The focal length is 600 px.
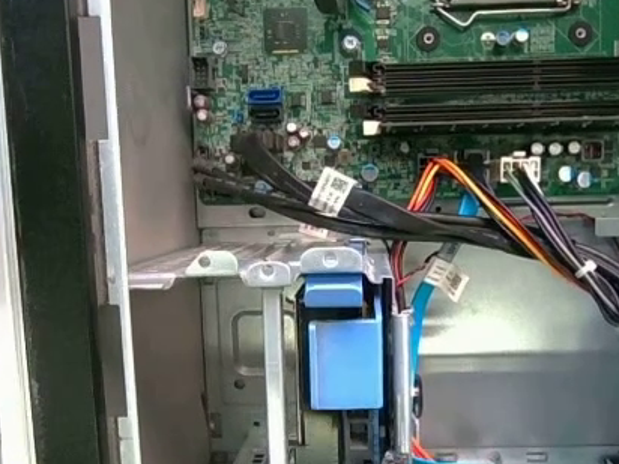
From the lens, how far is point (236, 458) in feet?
1.042

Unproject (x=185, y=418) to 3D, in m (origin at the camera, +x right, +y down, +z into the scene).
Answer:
(-0.059, 0.089, 0.283)

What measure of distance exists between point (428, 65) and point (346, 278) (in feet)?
0.542

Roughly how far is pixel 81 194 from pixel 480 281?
227 millimetres

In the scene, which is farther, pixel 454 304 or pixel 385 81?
pixel 454 304

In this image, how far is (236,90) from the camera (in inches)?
12.06

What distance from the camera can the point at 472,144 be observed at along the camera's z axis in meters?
0.293

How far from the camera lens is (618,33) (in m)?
0.288

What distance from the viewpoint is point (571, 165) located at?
11.48 inches

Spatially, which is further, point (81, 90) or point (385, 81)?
point (385, 81)

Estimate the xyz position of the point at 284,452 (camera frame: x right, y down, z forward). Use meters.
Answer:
(-0.007, 0.067, 0.176)

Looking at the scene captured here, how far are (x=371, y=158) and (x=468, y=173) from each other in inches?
2.20

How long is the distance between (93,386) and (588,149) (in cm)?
24.7

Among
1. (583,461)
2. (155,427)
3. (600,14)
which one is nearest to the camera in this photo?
(155,427)

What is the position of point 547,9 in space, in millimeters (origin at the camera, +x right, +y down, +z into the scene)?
(117, -109, 290)

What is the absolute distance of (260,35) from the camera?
305 mm

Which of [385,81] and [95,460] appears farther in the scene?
[385,81]

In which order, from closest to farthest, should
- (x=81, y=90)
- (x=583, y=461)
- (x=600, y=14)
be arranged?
(x=81, y=90)
(x=600, y=14)
(x=583, y=461)

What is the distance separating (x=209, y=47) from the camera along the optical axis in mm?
307

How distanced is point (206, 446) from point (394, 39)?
232mm

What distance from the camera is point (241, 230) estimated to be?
1.055ft

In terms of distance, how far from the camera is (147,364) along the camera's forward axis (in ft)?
0.793

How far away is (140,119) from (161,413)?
122 millimetres
